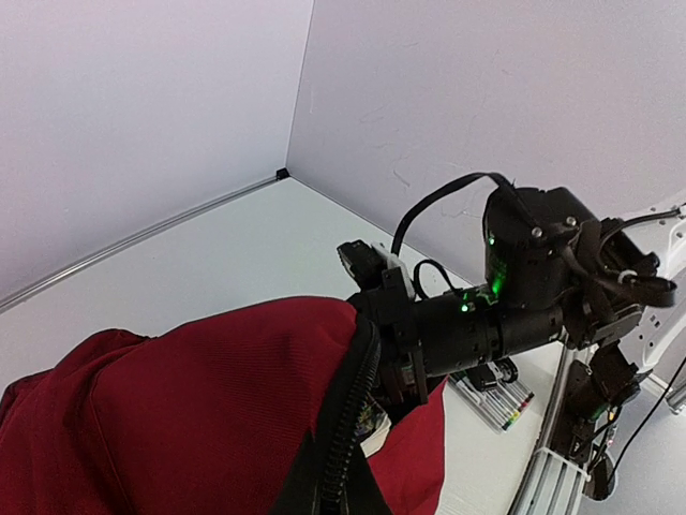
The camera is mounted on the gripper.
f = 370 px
What is the depth value of point (468,284) in inches?
Answer: Measured from the camera, point (468,284) is 26.5 in away.
Depth of point (458,456) from the viewer in inches?
Answer: Point (458,456) appears at a camera distance of 15.6 in.
Taking point (572,318) as the reference, how far behind it is point (585,482) in depth in inches?
Answer: Point (585,482) is more remote from the camera than point (572,318) by 5.7 in.
distance point (261,64) and point (585,482)
Report lengths in inches.
Answer: The vector from point (261,64) to point (585,482) has a length of 35.8 in.
